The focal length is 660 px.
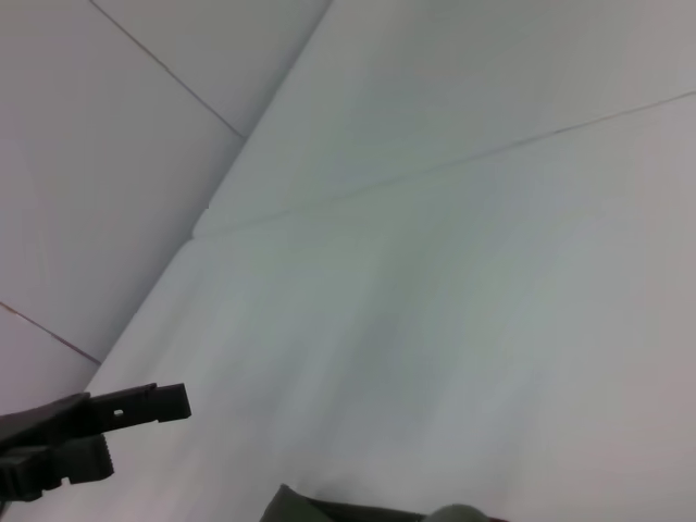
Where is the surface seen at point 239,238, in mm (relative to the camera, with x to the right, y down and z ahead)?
(-130, -29, 750)

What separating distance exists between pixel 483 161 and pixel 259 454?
0.267 metres

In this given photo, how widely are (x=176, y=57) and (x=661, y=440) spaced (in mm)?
845

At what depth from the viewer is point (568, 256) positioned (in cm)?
37.2

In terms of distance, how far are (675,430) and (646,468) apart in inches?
0.77

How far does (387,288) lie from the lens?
1.569ft

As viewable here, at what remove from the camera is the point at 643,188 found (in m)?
0.364

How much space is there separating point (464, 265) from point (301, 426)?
0.154 meters

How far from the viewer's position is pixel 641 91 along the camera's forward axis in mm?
416

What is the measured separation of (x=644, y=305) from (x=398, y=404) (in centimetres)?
15.0

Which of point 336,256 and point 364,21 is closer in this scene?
point 336,256

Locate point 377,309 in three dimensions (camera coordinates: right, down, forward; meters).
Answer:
(0.017, 0.033, 0.469)

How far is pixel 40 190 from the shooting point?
819 millimetres

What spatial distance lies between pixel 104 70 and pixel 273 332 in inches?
20.14

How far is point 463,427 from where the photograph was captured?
0.347 meters

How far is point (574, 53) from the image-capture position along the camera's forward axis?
49.6 cm

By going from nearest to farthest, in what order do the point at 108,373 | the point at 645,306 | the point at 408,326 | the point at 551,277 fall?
the point at 645,306 → the point at 551,277 → the point at 408,326 → the point at 108,373

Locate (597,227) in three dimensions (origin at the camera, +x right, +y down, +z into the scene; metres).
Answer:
(0.136, -0.020, 0.370)

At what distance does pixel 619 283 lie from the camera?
1.100ft

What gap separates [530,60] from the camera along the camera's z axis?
536 mm

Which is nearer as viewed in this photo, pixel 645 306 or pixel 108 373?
pixel 645 306

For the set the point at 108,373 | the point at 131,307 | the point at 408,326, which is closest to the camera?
the point at 408,326

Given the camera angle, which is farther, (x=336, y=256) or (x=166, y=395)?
(x=336, y=256)
